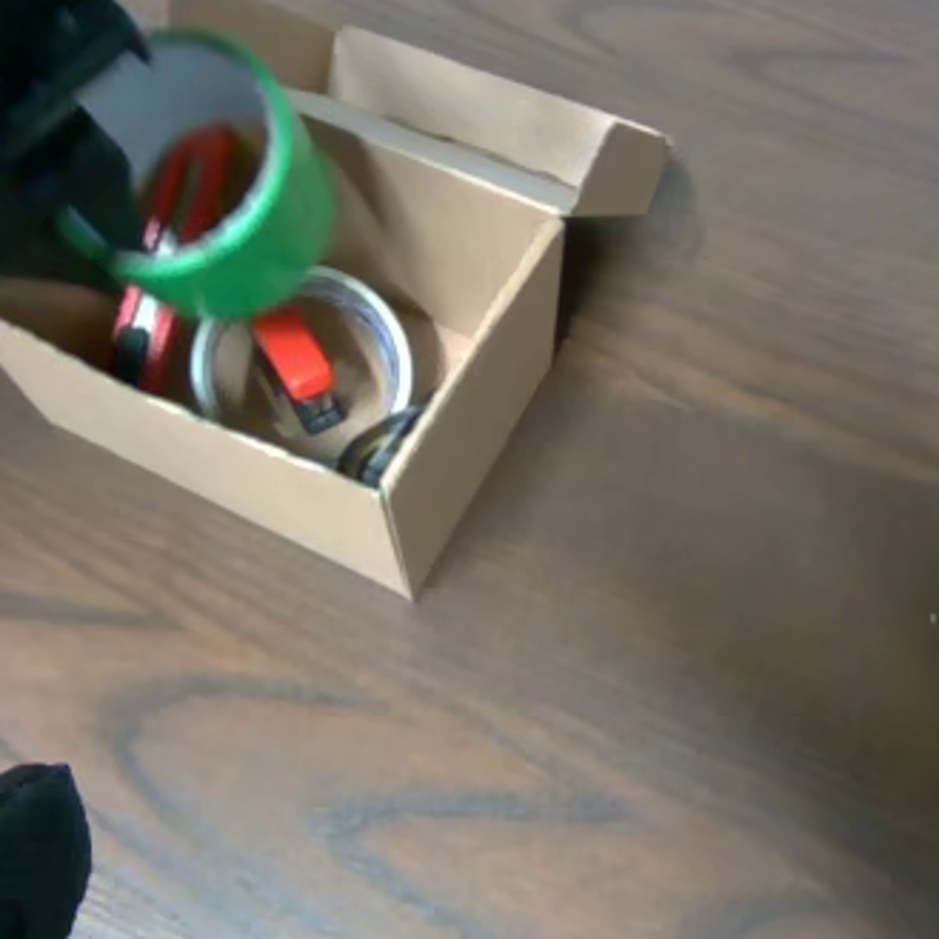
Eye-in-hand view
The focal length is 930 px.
Q: How far must I translate sideways so my jaws align with the green roll near (x=204, y=84)?
A: 107 millimeters left
Q: How far are the pincers' tips from the box near (x=478, y=158)?
A: Around 322 millimeters
Q: What's the approach-axis offset to the green roll near (x=204, y=84) from the fingertips?
A: Around 265 millimeters
Q: Find the gripper-frame vertical offset from the pointing axis to the green roll near (x=204, y=84).
A: 68 millimeters up
